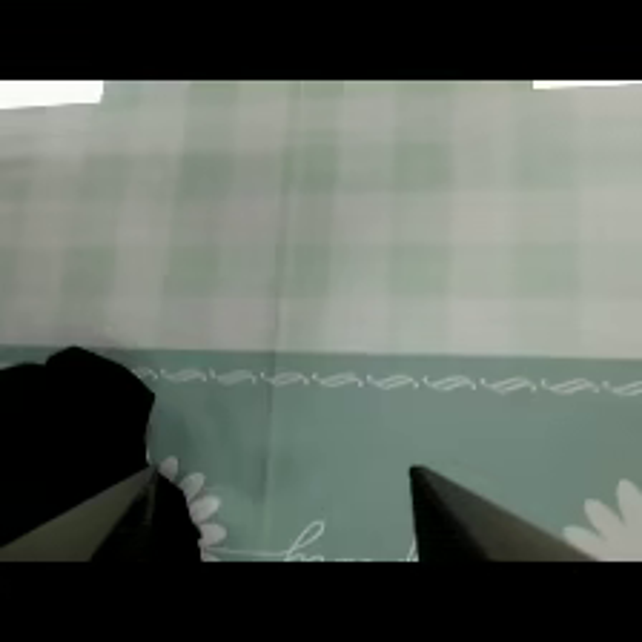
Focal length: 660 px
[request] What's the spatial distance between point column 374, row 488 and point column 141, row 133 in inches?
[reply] About 12.5 inches apart.
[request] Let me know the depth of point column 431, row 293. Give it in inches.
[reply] Around 17.0 inches.
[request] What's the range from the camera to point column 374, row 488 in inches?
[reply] Its depth is about 16.3 inches.
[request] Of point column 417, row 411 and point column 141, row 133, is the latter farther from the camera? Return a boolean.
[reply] True
